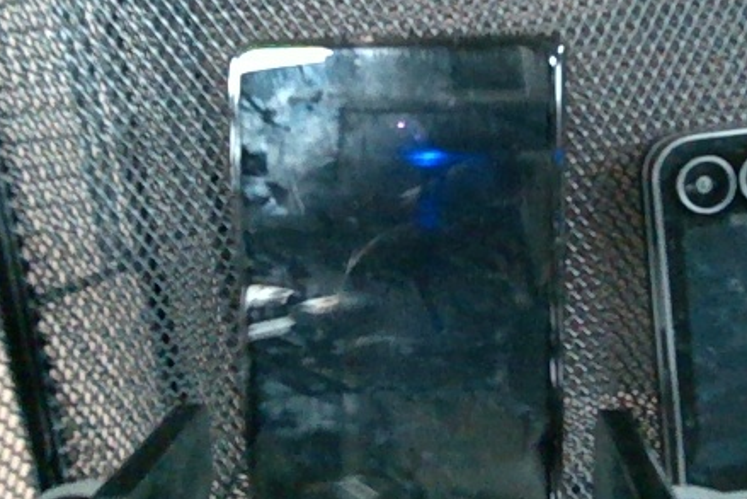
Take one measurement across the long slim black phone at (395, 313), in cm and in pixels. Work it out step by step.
True size ≈ 6.8 cm
Edge pixels: (240, 313), (560, 313)
Size in the image = 560 - 240 = 320 px
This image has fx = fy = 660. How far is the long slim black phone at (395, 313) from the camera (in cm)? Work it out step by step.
Depth = focal length × true size / size in the image = 660 × 6.8 / 320 = 14.0 cm
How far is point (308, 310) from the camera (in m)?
0.14
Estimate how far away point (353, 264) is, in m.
0.14
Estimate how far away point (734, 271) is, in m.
0.14
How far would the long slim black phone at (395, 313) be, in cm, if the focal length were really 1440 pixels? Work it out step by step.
Depth = focal length × true size / size in the image = 1440 × 6.8 / 320 = 30.6 cm
